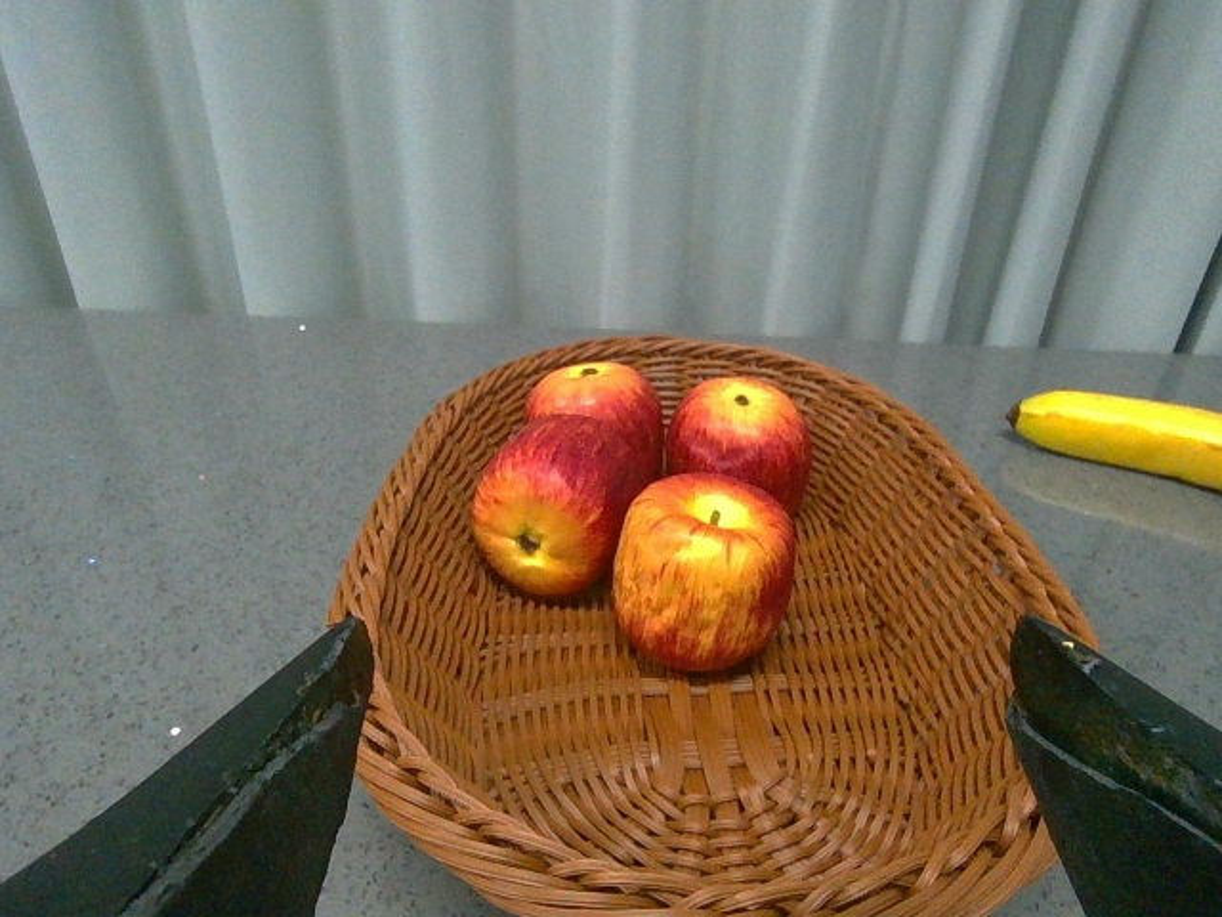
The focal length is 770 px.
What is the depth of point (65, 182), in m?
0.616
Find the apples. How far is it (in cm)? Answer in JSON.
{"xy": [705, 570], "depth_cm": 25.5}
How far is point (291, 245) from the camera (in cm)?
64.9
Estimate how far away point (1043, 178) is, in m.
0.598
